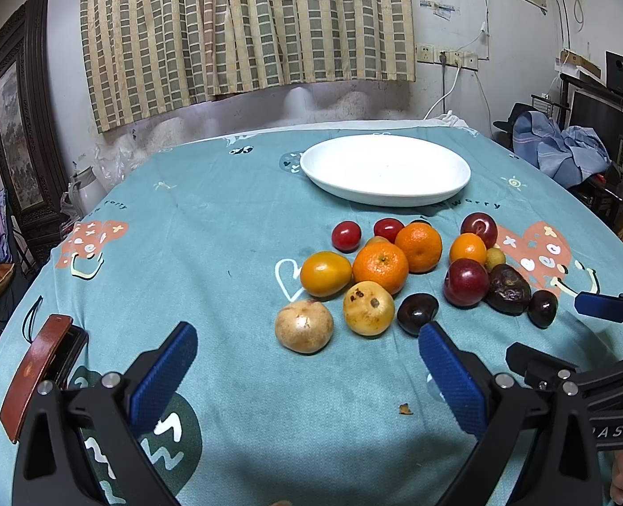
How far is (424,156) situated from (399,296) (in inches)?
12.57

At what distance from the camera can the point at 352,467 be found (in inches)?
4.45

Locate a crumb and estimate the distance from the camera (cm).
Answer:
[404,408], 13.9 cm

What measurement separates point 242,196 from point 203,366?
265mm

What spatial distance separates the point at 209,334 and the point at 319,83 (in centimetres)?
112.8

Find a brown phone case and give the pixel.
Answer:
(34, 376)

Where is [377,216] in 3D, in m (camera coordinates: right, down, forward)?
(0.077, -0.043, 0.309)

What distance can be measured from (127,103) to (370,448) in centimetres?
135.0

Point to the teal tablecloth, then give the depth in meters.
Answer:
[227, 239], 0.302 meters

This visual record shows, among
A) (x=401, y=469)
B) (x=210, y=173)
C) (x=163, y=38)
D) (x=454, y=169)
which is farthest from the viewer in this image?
(x=163, y=38)

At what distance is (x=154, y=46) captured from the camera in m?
0.772

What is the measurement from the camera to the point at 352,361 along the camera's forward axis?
0.576 ft

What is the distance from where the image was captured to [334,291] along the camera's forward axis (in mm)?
217

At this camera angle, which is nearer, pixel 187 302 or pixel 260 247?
pixel 187 302

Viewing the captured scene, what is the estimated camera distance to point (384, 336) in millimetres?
191

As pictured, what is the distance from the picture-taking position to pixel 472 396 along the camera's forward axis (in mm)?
63

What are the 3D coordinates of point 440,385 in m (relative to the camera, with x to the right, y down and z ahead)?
(0.048, 0.049, 0.084)

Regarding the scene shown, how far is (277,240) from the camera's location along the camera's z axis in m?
0.294

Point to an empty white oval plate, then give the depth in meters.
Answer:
[384,169], 0.416 meters

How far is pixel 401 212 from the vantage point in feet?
1.020

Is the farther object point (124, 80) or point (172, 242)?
point (124, 80)
